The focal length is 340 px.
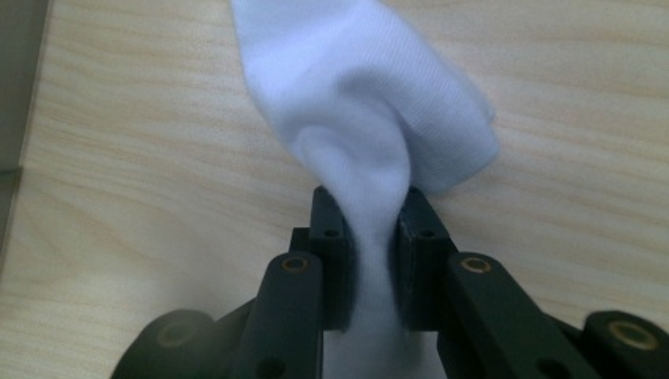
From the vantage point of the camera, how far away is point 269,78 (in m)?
0.084

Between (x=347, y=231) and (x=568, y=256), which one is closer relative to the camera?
(x=347, y=231)

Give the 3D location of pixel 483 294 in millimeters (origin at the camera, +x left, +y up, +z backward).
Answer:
(-27, -19, -62)

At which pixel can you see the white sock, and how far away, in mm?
[370,103], 81 mm

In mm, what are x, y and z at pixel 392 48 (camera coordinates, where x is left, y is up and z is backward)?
(-13, 31, -75)

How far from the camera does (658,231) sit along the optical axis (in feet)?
0.348

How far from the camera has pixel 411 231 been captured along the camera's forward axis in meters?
0.076

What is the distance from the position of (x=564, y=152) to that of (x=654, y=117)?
0.089 feet

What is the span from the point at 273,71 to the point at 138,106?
60 mm

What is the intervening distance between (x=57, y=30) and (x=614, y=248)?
0.195m

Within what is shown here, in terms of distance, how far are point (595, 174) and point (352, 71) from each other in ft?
0.279

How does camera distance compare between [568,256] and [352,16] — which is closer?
[352,16]

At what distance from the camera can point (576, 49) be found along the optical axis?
103 mm

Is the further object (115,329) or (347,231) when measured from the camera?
(115,329)

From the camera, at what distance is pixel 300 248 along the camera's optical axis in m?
0.082

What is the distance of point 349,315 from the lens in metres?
0.089

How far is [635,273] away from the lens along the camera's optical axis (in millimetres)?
108

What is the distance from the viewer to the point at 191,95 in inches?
4.43
